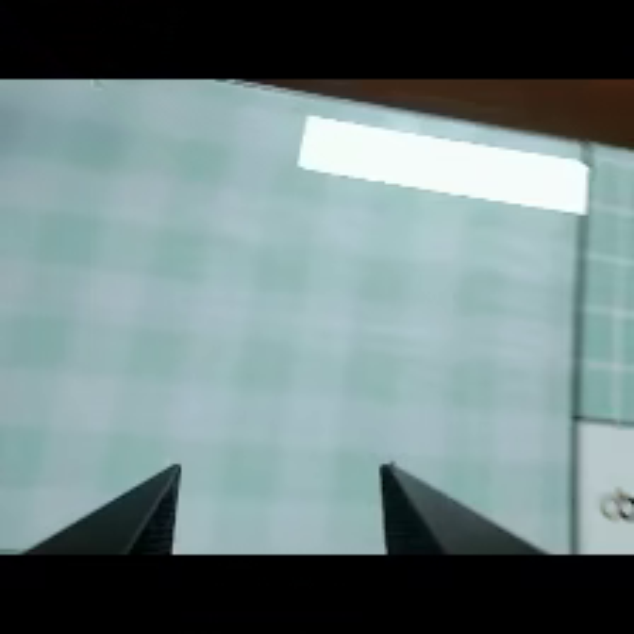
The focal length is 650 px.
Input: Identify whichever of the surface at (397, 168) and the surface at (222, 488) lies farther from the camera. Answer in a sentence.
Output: Between the surface at (222, 488) and the surface at (397, 168), the one that lies farther from the camera is the surface at (397, 168).
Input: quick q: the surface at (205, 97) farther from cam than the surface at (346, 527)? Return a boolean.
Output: True
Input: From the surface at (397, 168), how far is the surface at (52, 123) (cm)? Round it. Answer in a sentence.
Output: From the surface at (397, 168) to the surface at (52, 123) it is 28 cm.
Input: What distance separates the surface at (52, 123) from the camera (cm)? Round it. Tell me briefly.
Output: The surface at (52, 123) is at a depth of 50 cm.
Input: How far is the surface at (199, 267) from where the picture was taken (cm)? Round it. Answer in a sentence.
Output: From where the picture was taken, the surface at (199, 267) is about 49 cm away.
